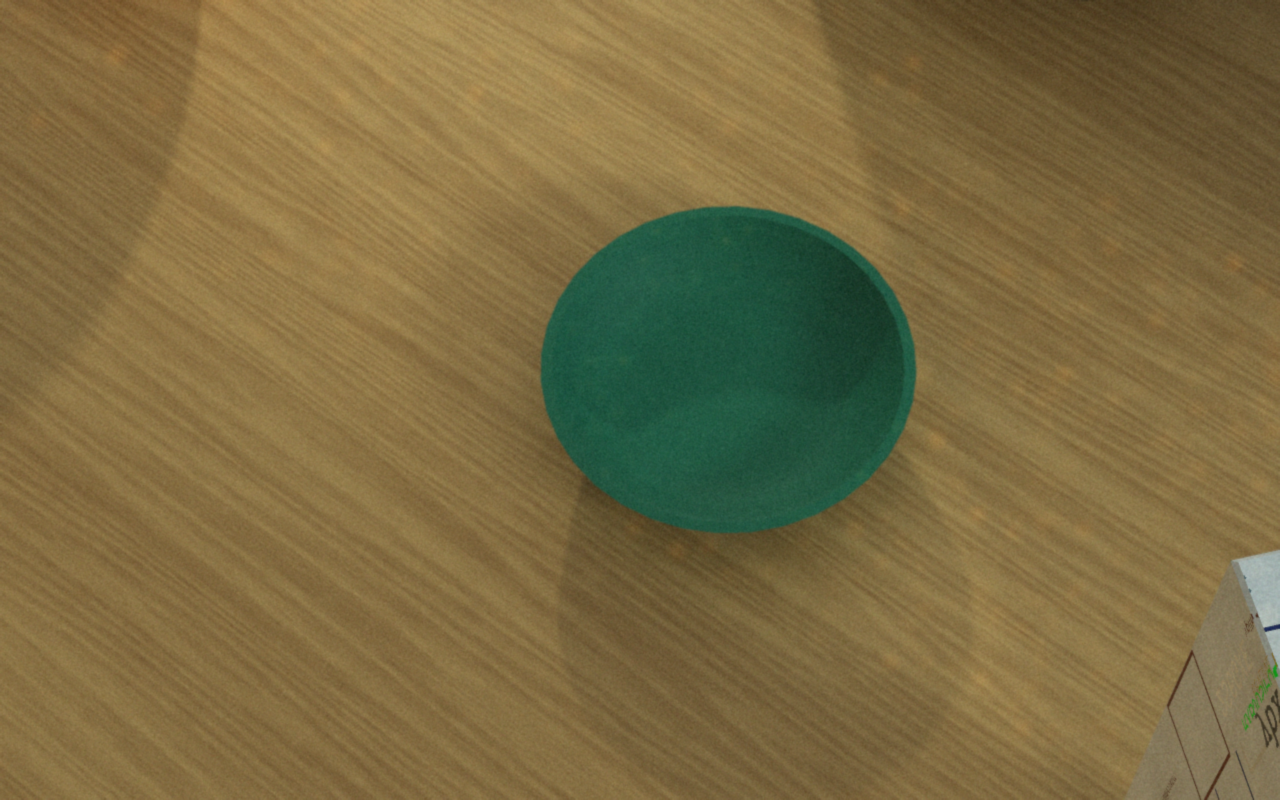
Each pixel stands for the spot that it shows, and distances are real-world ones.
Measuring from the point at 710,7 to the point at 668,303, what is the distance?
104mm

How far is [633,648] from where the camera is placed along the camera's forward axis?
1.963ft

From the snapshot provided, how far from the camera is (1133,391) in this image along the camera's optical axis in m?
0.629

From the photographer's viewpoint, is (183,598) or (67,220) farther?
(67,220)

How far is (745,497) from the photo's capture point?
24.05 inches

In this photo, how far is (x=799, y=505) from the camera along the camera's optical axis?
0.599 metres

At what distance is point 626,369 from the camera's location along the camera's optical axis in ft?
2.071

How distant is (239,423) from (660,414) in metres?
0.111

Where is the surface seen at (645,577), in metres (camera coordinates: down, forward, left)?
(0.045, 0.607, -0.001)

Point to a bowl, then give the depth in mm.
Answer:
[728,369], 631 mm

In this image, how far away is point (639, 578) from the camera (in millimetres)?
607

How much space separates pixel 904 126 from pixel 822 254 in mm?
61

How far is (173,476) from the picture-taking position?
0.625 metres

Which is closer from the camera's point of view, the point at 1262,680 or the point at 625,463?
the point at 1262,680

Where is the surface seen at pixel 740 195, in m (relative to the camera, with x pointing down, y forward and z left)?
(-0.056, 0.662, -0.028)

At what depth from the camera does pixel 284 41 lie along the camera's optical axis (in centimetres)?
69.2

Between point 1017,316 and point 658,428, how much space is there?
0.102 metres

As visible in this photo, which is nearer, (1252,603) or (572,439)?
(1252,603)
